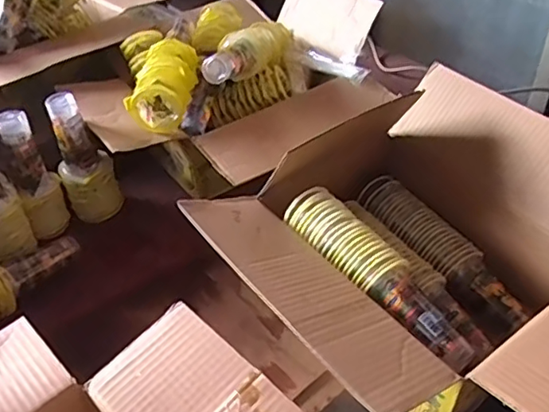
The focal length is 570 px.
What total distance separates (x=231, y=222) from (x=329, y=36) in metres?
0.50

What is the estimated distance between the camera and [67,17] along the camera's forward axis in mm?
1035

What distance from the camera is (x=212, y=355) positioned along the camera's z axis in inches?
21.10

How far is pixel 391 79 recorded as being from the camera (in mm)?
1235

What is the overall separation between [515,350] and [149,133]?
0.56 meters

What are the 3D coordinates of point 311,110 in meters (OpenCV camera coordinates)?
(0.057, -0.147, 0.886)

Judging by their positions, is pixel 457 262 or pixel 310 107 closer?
pixel 457 262

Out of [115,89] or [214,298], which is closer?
[214,298]

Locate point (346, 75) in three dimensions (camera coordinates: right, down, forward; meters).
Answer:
(0.119, -0.217, 0.951)

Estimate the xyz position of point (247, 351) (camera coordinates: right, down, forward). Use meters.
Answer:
(-0.035, 0.184, 0.721)

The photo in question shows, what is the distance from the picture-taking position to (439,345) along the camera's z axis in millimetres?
589

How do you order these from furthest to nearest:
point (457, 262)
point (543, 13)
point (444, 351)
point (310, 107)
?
point (543, 13) → point (310, 107) → point (457, 262) → point (444, 351)

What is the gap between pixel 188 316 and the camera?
567mm

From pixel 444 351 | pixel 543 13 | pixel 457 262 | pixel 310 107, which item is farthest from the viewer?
pixel 543 13

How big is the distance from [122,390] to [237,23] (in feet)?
2.34

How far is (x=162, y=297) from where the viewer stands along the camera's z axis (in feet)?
2.57

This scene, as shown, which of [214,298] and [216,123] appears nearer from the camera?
[214,298]

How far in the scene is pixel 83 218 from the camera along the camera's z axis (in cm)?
92.7

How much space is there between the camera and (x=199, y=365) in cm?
53.3

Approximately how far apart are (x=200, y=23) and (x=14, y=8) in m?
0.31

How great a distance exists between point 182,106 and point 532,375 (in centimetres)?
56.6

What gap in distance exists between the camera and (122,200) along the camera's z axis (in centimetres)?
91.8

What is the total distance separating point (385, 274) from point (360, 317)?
0.08 metres
